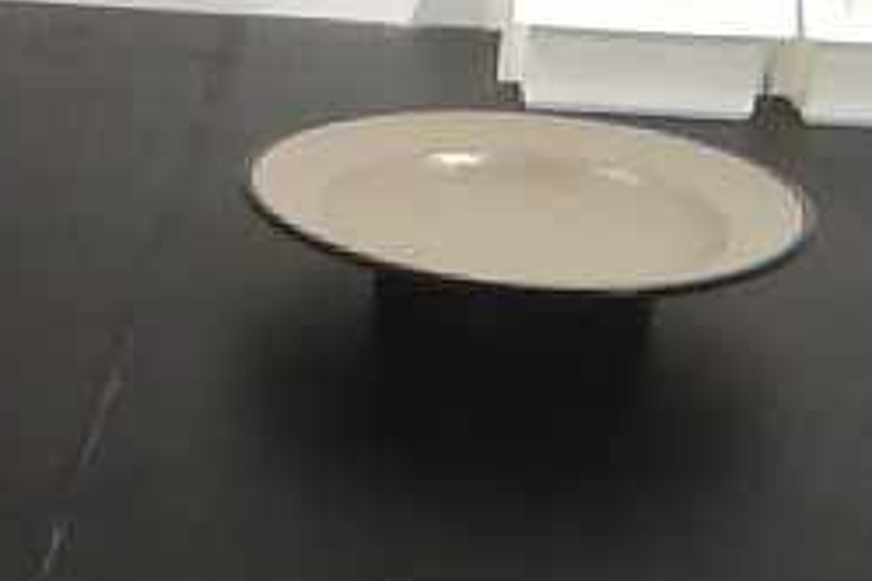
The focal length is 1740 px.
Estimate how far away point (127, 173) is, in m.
0.843
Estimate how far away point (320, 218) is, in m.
0.661
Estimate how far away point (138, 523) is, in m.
0.531
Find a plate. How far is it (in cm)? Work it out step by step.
Position in the image: (548, 204)
Edge pixels: (250, 170), (807, 232)
Size in the image = sqrt((807 - 250)**2 + (232 - 170)**2) = 560 px
Real size ~ 21.8 cm
Distance = focal length * real size / size in the image = 1740 * 21.8 / 560 = 67.7 cm
